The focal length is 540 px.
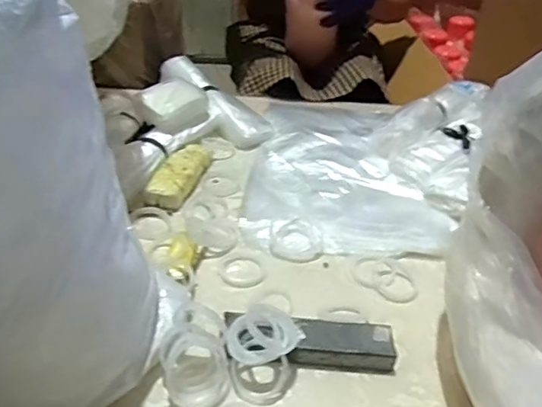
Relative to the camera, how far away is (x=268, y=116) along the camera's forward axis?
3.363 ft

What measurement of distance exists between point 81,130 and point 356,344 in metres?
0.372

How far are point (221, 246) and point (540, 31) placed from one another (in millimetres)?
769

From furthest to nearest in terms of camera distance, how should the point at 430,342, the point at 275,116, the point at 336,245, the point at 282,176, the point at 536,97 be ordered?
the point at 275,116, the point at 282,176, the point at 336,245, the point at 430,342, the point at 536,97

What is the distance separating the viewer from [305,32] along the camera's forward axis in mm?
1250

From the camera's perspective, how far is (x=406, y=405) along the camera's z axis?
56.7cm

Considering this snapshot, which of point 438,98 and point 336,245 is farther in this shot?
point 438,98

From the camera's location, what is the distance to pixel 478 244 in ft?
1.944

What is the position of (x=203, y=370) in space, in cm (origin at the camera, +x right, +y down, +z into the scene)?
(-7.2, 17.9, 57.9)

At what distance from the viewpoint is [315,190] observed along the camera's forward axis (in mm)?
834

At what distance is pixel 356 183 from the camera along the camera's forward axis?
2.844 feet

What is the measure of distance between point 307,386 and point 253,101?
2.177 feet

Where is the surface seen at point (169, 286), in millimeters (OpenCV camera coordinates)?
(-116, 94, 612)

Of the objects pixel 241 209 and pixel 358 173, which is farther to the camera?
pixel 358 173

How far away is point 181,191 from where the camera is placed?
0.815m

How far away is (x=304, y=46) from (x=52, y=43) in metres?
1.014

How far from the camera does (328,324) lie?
0.604 meters

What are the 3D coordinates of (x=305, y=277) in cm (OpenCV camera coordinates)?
(4.6, 9.7, 71.1)

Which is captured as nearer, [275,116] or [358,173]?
[358,173]

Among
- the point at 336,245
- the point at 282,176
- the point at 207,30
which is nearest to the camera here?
the point at 336,245

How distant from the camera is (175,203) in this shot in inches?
31.82

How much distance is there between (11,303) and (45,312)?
34mm
